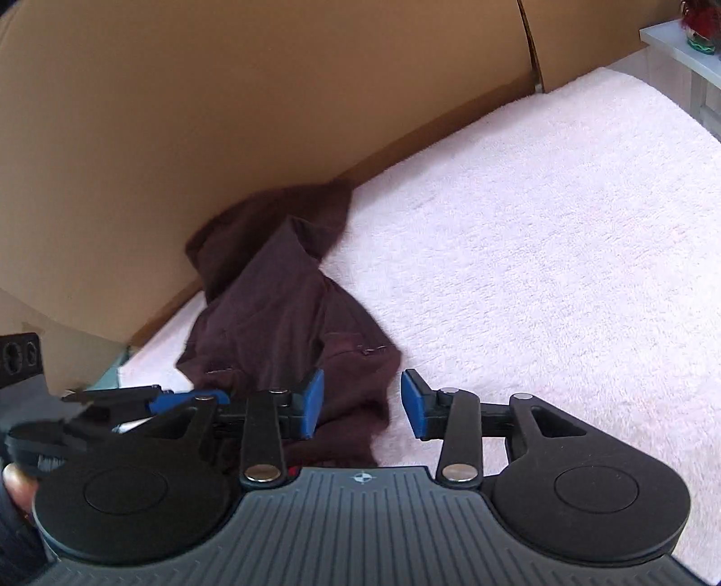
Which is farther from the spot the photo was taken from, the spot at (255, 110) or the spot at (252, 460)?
the spot at (255, 110)

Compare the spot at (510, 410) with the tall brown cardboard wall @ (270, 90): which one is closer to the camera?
the spot at (510, 410)

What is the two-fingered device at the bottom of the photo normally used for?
Gripping and picking up objects

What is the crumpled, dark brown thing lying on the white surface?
A piece of cloth

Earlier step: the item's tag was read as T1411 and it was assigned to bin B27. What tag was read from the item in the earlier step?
The tag was read as T1411.

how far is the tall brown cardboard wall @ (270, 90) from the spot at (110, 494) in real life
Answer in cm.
about 34.3 cm

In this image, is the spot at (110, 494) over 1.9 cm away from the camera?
yes

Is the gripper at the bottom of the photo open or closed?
Open

